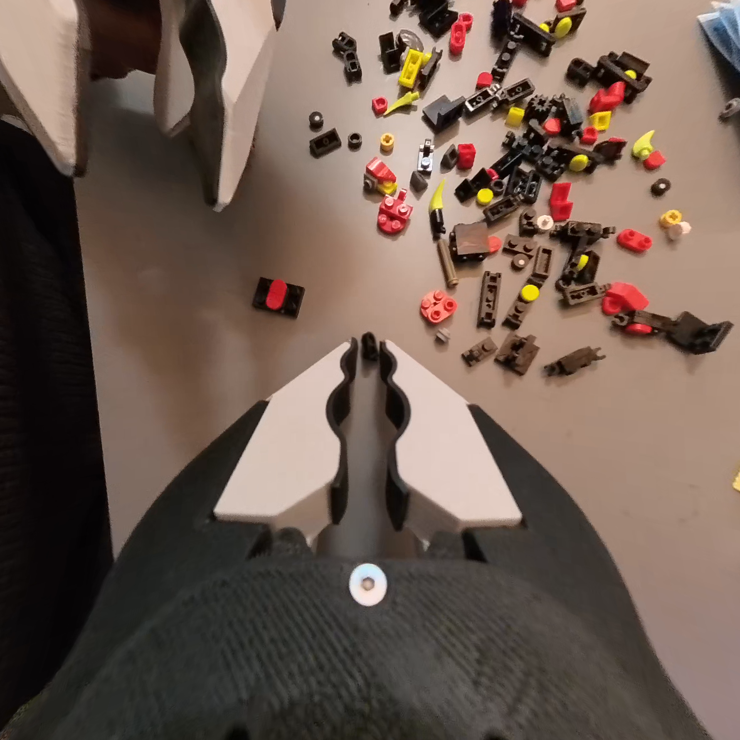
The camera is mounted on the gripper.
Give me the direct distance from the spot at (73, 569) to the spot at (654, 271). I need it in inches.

13.0 in

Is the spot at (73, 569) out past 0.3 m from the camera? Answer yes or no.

No

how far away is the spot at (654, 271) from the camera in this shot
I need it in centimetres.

16.0 cm

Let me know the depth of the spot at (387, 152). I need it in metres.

0.174 m

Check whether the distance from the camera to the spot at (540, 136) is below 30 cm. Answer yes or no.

Yes

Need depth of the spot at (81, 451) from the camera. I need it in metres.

0.158 m

